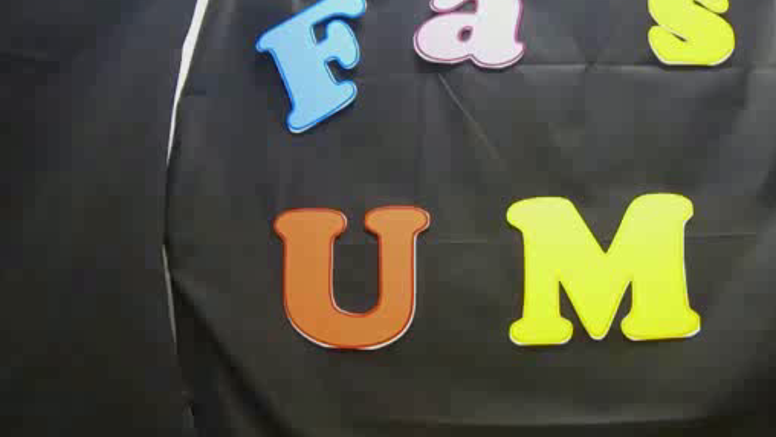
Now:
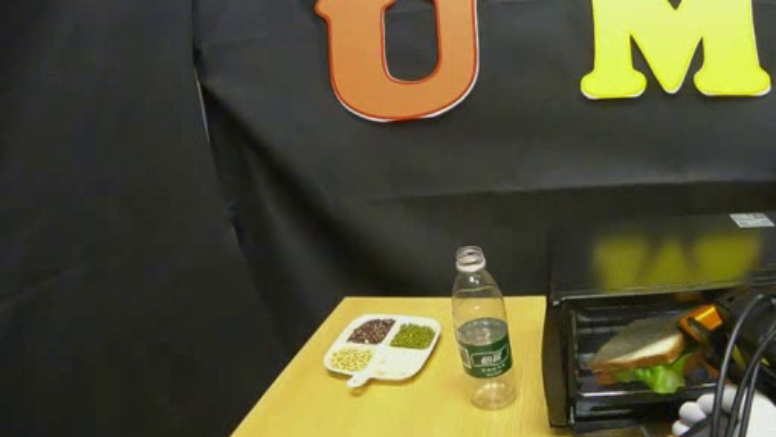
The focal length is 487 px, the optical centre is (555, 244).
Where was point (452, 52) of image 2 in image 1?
[392, 289]
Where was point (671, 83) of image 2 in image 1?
[597, 330]
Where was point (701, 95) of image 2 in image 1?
[628, 340]
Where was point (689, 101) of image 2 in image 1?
[616, 346]
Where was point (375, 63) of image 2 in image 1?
[323, 290]
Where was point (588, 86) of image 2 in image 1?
[517, 333]
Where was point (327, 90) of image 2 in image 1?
[281, 310]
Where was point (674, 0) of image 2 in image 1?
[604, 242]
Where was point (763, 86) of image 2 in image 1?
[691, 327]
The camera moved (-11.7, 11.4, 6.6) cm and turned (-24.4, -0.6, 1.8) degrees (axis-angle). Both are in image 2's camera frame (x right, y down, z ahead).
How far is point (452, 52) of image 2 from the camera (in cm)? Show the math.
Same point in image 1: (392, 289)
Lens distortion: too large to triangulate
Estimated depth: about 77.6 cm
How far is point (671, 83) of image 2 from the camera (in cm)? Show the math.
Same point in image 1: (597, 330)
Lens distortion: too large to triangulate
Estimated depth: about 80.7 cm
